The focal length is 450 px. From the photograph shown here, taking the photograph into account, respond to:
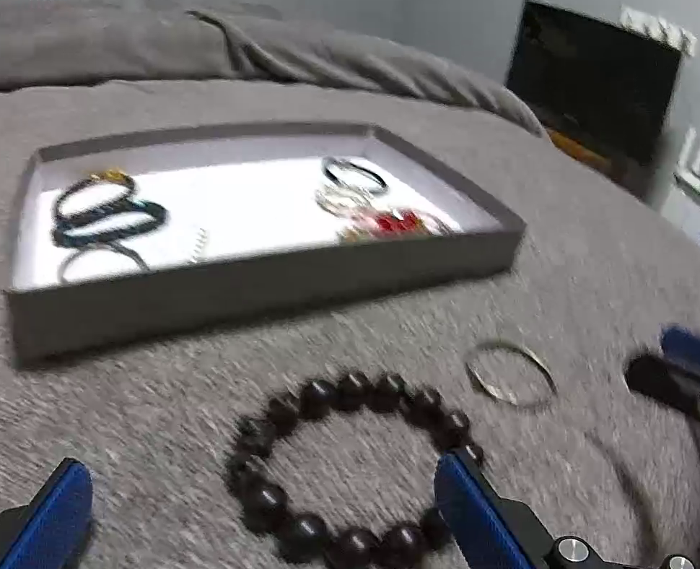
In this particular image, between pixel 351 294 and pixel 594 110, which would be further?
pixel 594 110

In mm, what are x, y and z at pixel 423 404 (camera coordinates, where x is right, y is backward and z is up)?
(29, -163, -44)

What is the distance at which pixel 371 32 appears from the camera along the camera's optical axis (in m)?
2.348

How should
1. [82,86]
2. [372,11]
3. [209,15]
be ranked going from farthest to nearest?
[372,11], [209,15], [82,86]

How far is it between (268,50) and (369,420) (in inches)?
27.68

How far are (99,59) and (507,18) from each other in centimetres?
173.2

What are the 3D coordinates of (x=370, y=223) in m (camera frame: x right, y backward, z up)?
(0.014, -0.289, 0.040)

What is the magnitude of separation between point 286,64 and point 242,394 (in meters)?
0.689

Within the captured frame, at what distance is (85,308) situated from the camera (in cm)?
14.6

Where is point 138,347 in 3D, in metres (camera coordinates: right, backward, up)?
(-0.085, -0.164, -0.025)

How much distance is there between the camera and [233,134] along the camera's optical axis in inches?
13.08

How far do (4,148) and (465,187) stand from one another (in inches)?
16.23

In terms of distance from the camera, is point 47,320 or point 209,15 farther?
point 209,15

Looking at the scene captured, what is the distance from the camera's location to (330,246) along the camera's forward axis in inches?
7.61

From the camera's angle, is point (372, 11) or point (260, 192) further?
point (372, 11)

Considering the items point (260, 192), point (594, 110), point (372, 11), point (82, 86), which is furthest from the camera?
point (372, 11)

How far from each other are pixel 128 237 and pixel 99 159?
0.098 meters

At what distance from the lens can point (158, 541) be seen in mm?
100

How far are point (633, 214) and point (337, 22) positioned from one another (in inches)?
86.63

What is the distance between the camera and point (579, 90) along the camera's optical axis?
54.35 inches

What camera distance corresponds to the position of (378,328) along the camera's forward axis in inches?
8.18

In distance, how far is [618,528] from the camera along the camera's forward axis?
0.427 feet

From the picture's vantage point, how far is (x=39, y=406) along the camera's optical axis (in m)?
0.128
